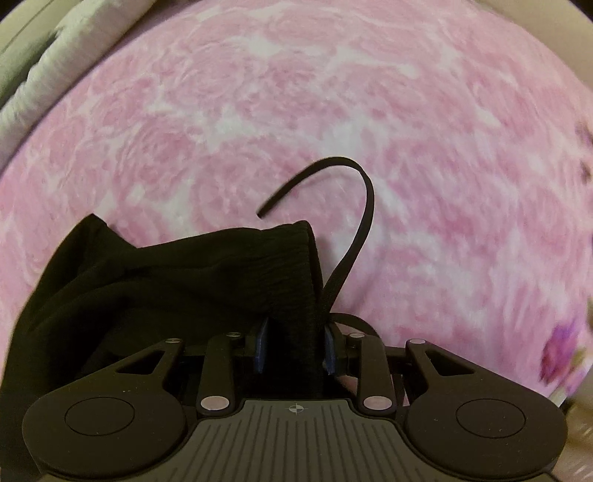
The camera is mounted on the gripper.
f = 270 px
**How far away from the viewer does the spot at pixel (269, 219) sit?**
8.1 inches

**Where along the depth axis is the flat black drawstring near (363, 231), counting from the camera?**
7.5 inches

**Which is the far one, the spot at pixel (162, 309) or the spot at pixel (289, 330)?**
the spot at pixel (162, 309)

**How far from the camera would you say the black garment near (167, 282) is?**
6.4 inches

**How far from the camera would you say the spot at pixel (490, 361) is?**
6.1 inches

**How distant is the spot at pixel (157, 72) from the flat black drawstring near (363, 231)?**
13.8 inches

